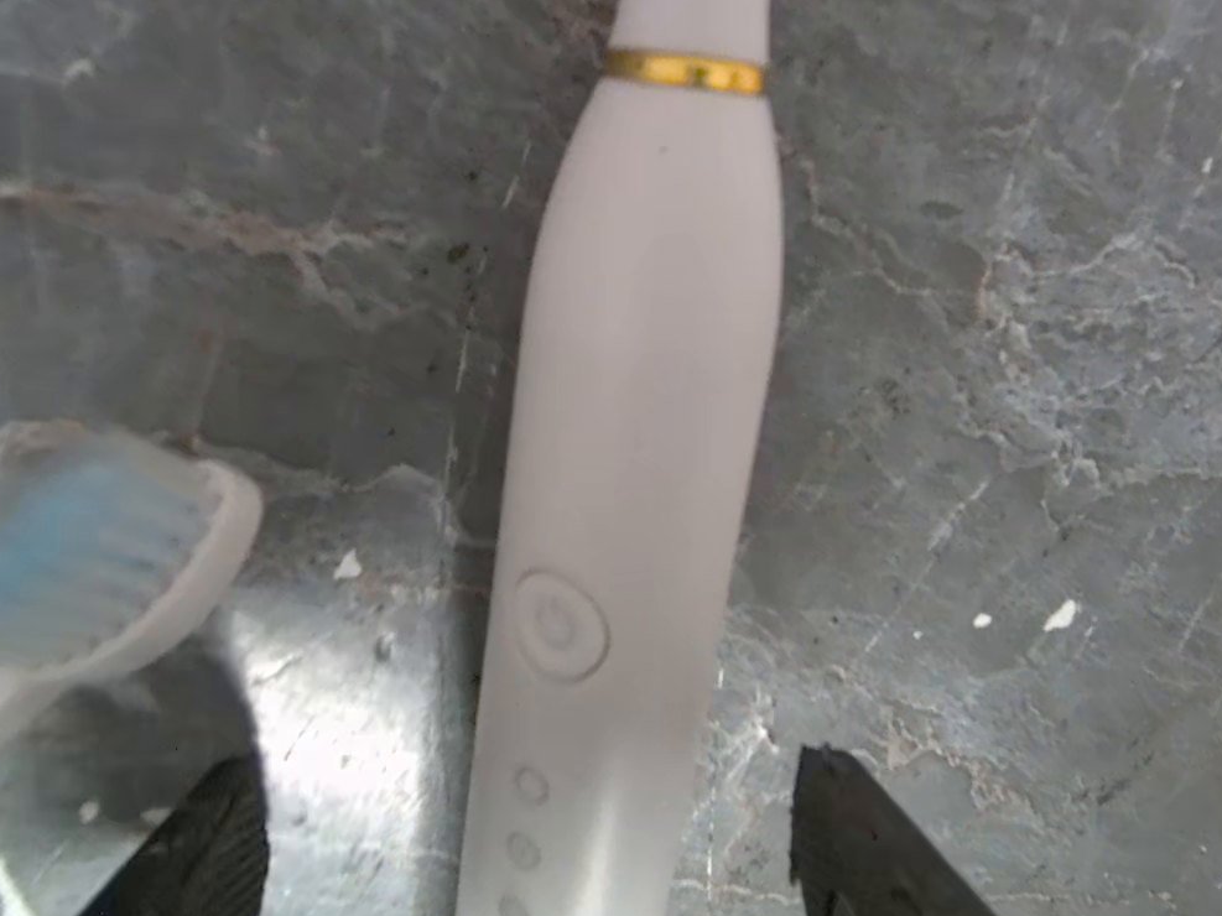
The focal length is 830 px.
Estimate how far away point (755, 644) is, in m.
0.113
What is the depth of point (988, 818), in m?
0.139
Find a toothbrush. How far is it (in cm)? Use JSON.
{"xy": [687, 71], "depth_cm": 7.1}
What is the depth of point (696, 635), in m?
0.083
